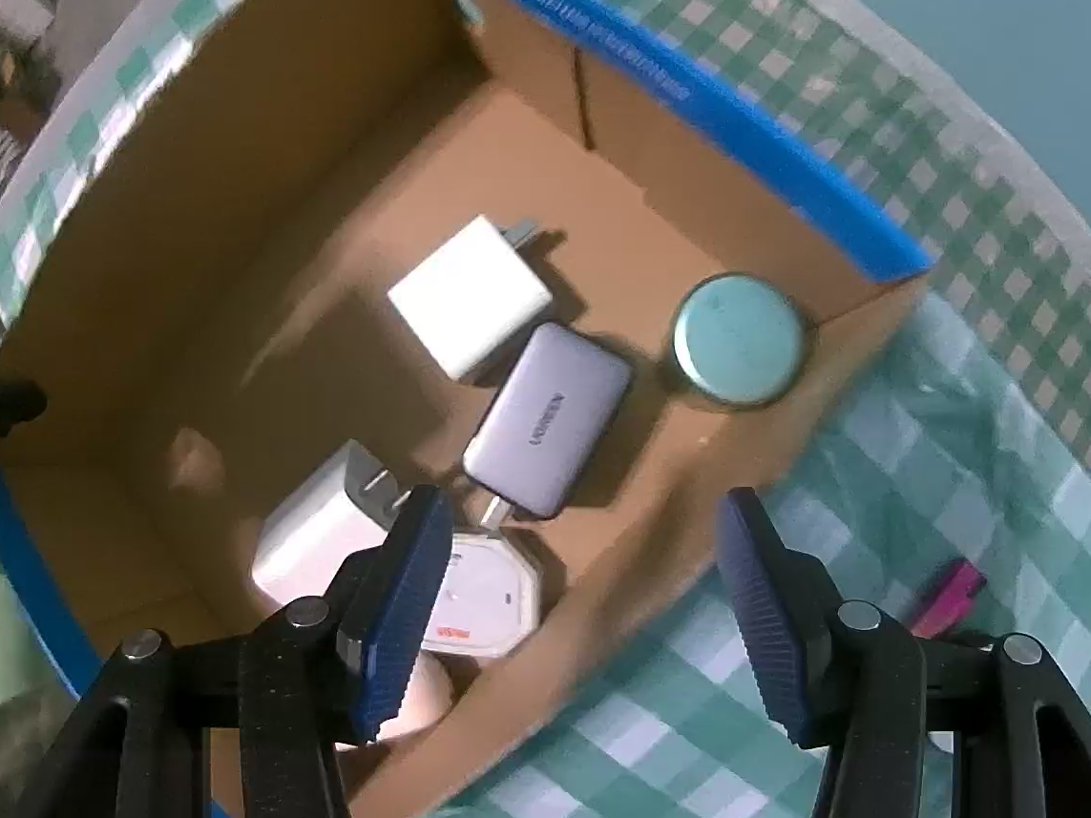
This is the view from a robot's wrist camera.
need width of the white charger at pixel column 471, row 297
0.051 meters

